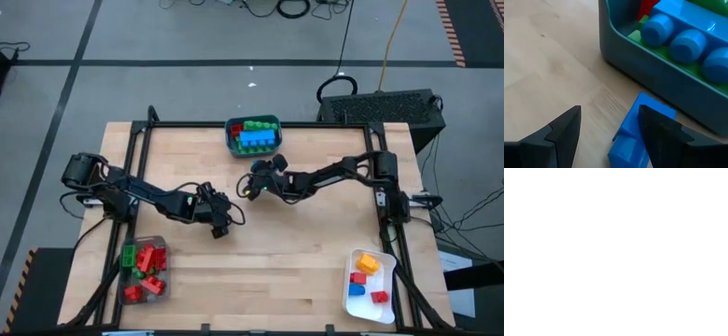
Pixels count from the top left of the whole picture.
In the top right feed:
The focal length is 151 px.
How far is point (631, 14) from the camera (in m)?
0.215
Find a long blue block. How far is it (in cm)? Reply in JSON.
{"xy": [688, 44], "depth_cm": 12.6}
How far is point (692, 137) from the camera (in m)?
0.062
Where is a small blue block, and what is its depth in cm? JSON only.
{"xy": [636, 130], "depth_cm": 10.2}
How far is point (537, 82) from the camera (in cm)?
15.6
